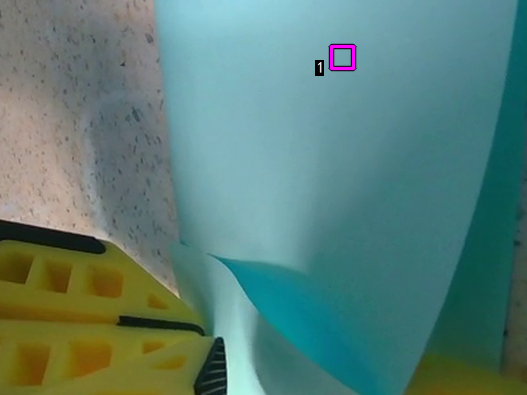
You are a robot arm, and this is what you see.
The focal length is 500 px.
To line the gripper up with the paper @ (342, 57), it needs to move 0.9 centimeters right.
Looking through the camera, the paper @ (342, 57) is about 8.7 centimeters away.
